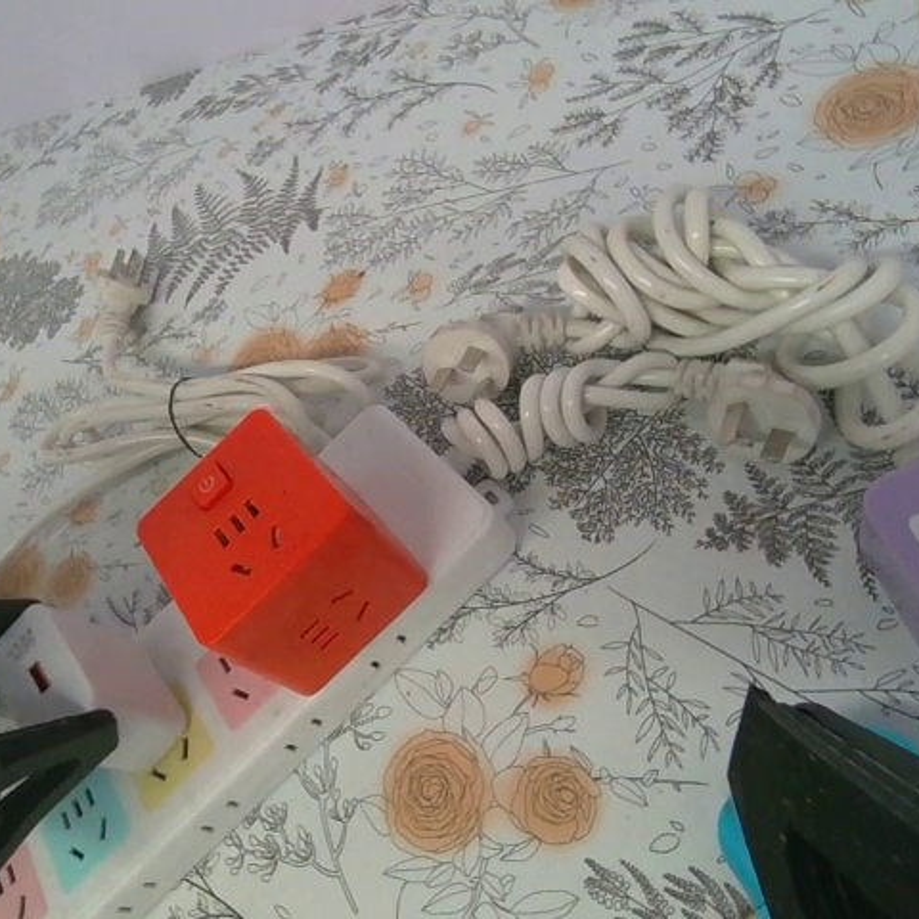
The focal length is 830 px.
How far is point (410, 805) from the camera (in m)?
0.28
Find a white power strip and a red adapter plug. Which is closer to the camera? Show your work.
White power strip: pixel (136, 824), depth: about 28.8 cm
Red adapter plug: pixel (290, 573), depth: about 23.2 cm
Comparison: 23.2 < 28.8
Closer to the camera: red adapter plug
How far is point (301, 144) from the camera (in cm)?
48.2
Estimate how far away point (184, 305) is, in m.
0.46
